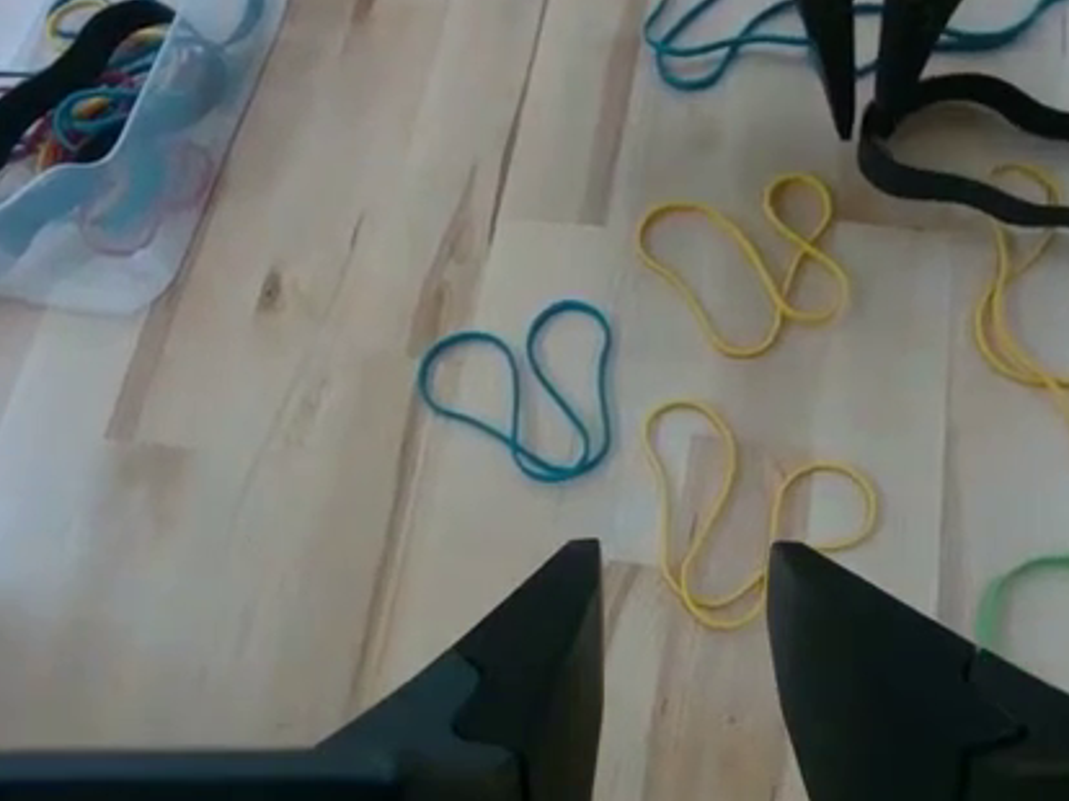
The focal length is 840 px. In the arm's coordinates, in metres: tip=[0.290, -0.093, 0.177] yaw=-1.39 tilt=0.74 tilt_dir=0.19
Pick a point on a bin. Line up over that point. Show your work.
Bin: pixel (50, 138)
Where the gripper would land: (649, 694)
Offset right in the image ≈ -0.241 m
Offset up in the image ≈ 0.217 m
Image right, in the arm's axes = (cos(yaw), sin(yaw)) = (cos(-1.39), sin(-1.39)) = (0.180, -0.984)
Image up, in the arm's axes = (-sin(yaw), cos(yaw)) = (0.984, 0.180)
Move = offset right · image right + offset up · image up = -0.241 · (0.180, -0.984) + 0.217 · (0.984, 0.180) = (0.170, 0.276) m
New position = tip + move = (0.290, -0.093) + (0.170, 0.276) = (0.460, 0.183) m
Distance to move = √(0.170² + 0.276²) = 0.324 m
Lined up before the move (within 0.02 m)? 0.324 ≥ 0.02, so no
